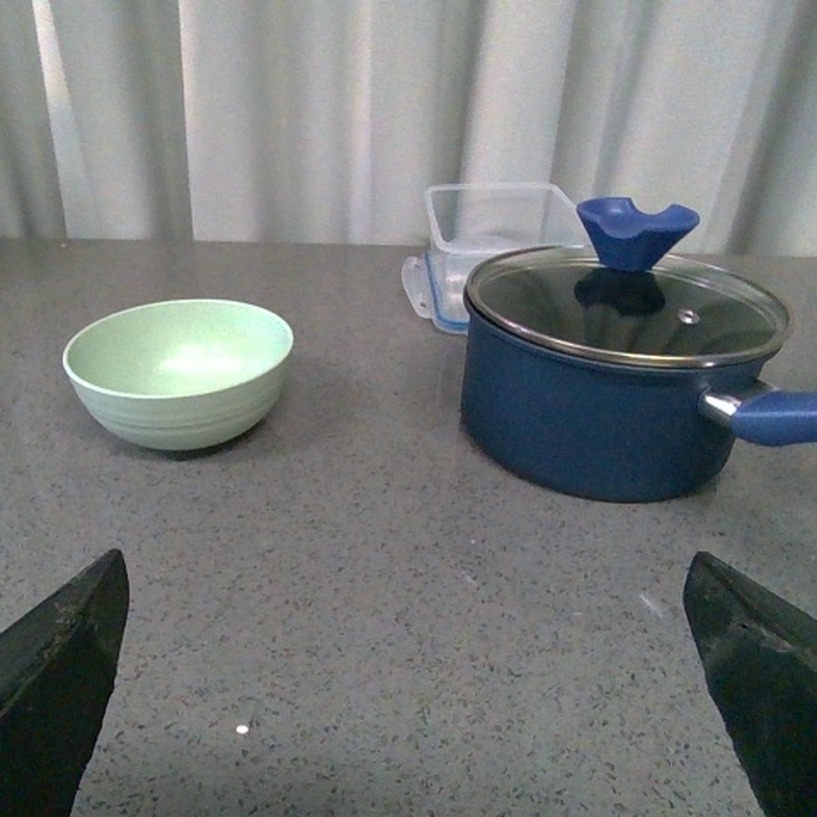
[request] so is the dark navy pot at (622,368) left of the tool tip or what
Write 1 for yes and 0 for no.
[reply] 0
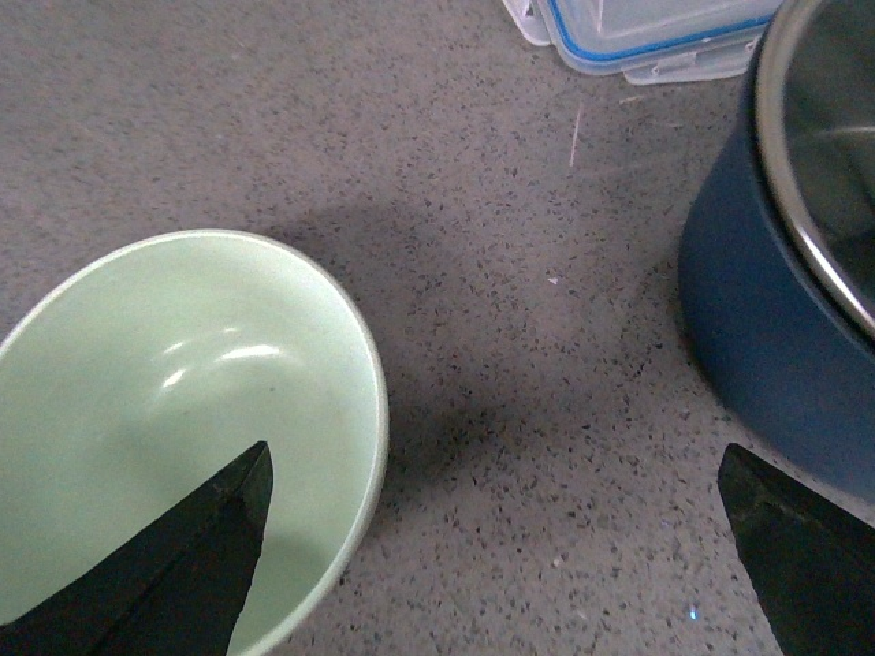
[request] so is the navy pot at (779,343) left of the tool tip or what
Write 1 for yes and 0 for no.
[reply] 0
